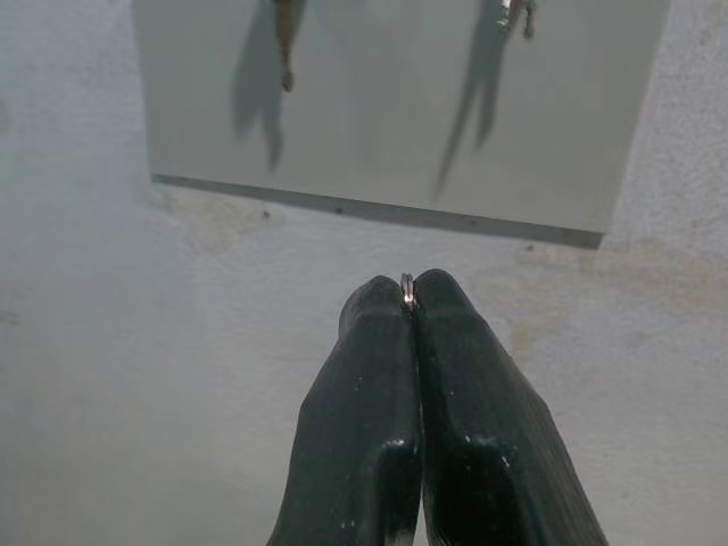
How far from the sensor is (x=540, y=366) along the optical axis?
267mm

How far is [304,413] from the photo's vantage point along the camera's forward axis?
6.5cm

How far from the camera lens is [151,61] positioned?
0.888ft

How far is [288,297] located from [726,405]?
0.845ft

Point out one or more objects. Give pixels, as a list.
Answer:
- thin metal key ring [406,290]

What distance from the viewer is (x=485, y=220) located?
0.24 m

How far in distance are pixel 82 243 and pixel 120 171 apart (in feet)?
0.25

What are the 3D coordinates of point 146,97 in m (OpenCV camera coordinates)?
(-0.137, -0.105, 0.280)

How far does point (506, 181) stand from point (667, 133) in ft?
0.24

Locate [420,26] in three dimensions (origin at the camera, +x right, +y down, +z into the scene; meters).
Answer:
(0.026, -0.116, 0.219)

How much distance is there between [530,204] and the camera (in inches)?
9.21

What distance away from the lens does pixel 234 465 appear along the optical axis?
1.252 feet

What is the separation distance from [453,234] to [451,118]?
6.2cm

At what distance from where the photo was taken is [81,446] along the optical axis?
0.44 metres

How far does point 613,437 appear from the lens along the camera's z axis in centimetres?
27.0

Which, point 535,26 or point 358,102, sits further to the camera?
point 358,102

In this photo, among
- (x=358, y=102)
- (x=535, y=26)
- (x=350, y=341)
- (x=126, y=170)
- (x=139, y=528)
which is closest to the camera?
(x=350, y=341)

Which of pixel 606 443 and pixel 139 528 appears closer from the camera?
pixel 606 443
